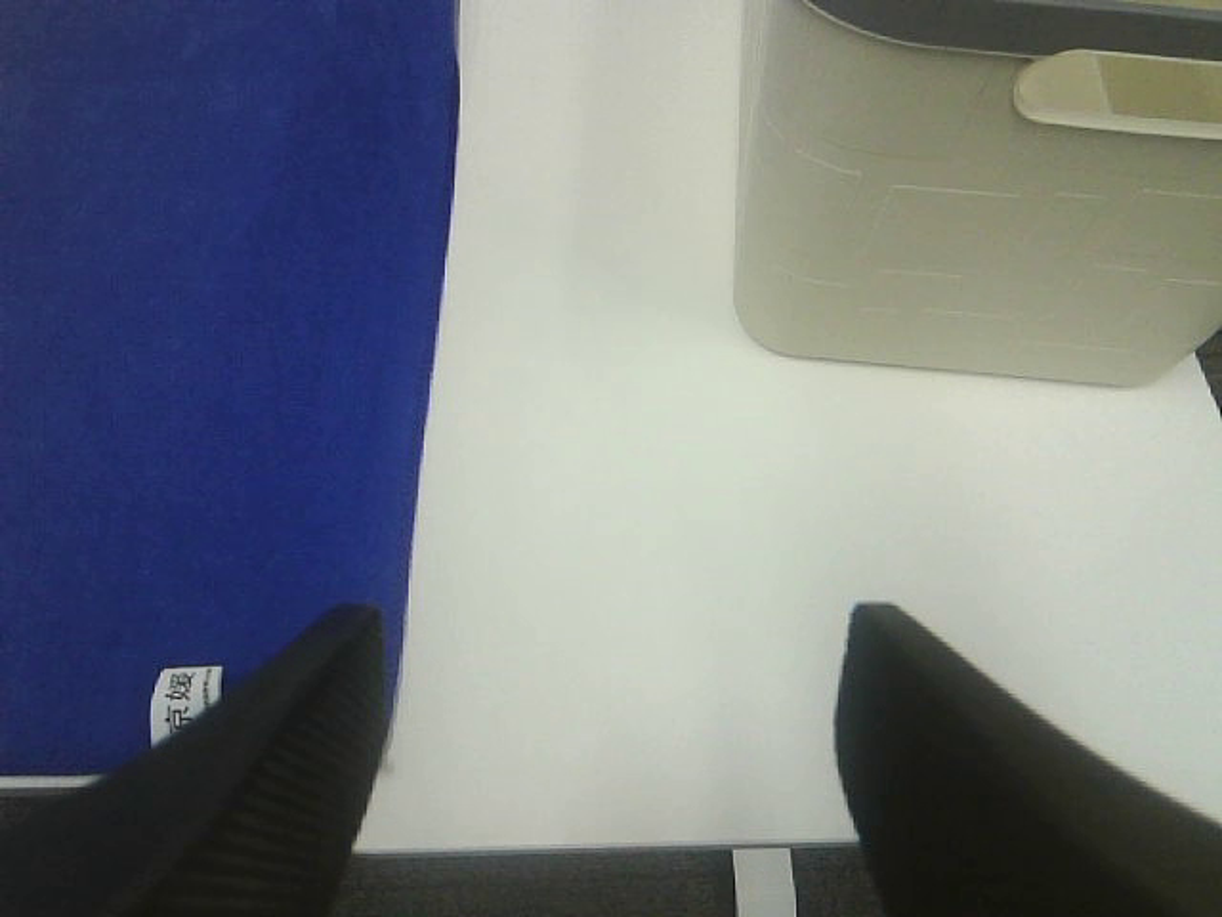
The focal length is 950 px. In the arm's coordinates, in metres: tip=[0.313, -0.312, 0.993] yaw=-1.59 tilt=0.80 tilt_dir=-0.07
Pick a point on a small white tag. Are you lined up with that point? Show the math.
Small white tag: at (188, 688)
Where the gripper would land if it went straight down: (555, 809)
Error right in the picture ~ -0.141 m
Error up in the picture ~ 0.042 m
Picture right, in the arm's axes = (cos(yaw), sin(yaw)) = (cos(-1.59), sin(-1.59)) = (-0.019, -1.000)
Picture up, in the arm's axes = (-sin(yaw), cos(yaw)) = (1.000, -0.019)
Move = error right * picture right + error up * picture up = -0.141 * (-0.019, -1.000) + 0.042 * (1.000, -0.019) = (0.045, 0.140) m
Target = tip + move = (0.313, -0.312) + (0.045, 0.140) = (0.358, -0.172) m
Distance to move = sqrt(0.045**2 + 0.140**2) = 0.147 m
Lined up (within 0.02 m)? 0.147 >= 0.02, so no
